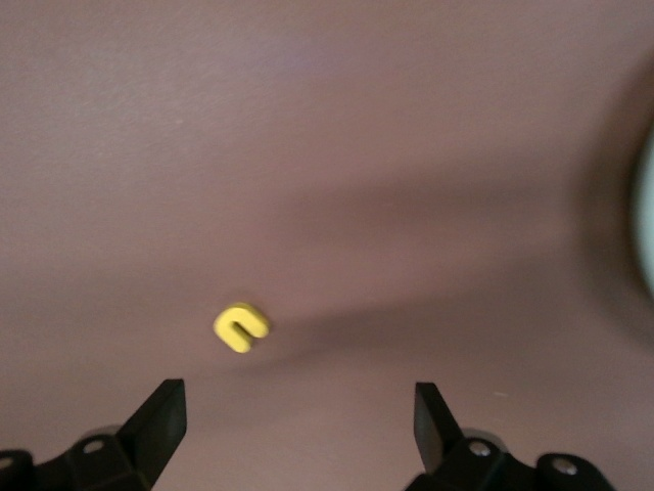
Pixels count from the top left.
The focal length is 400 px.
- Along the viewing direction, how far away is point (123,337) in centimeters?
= 22.9
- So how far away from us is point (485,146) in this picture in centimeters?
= 20.1
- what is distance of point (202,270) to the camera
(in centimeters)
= 21.8
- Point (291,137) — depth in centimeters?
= 20.0
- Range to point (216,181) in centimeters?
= 20.6
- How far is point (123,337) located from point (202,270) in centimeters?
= 6.5
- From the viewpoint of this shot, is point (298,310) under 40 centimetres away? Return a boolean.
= True
